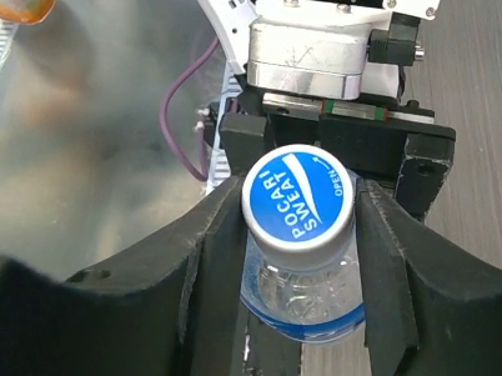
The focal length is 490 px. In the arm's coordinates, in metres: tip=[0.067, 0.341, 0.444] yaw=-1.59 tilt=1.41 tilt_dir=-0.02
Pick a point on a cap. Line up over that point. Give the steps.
Cap: pixel (297, 197)
Going straight down, the gripper lands at: (299, 187)
Offset right in the picture ~ 0.000 m
Offset up in the picture ~ -0.013 m
Picture right, in the arm's axes = (cos(yaw), sin(yaw)) = (cos(-1.59), sin(-1.59)) = (-0.019, -1.000)
Picture up, in the arm's axes = (-sin(yaw), cos(yaw)) = (1.000, -0.019)
Move = offset right * picture right + offset up * picture up = 0.000 * (-0.019, -1.000) + (-0.013) * (1.000, -0.019) = (-0.013, 0.000) m
Target = tip + move = (0.067, 0.341) + (-0.013, 0.000) = (0.054, 0.341) m
Distance to move = sqrt((-0.013)**2 + 0.000**2) = 0.013 m
Lined up already (within 0.02 m)? 0.013 < 0.02, so yes
